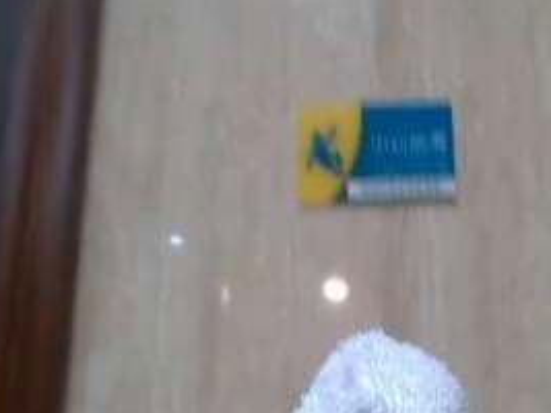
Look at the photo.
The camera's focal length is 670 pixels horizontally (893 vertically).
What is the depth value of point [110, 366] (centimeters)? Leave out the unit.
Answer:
52
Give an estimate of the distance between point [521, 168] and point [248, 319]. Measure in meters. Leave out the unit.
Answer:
0.23
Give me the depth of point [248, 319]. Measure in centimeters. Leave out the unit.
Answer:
51
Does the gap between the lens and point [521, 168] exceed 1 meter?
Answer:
no
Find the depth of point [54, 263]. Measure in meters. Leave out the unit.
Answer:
0.54
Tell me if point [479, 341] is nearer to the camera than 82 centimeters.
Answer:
yes
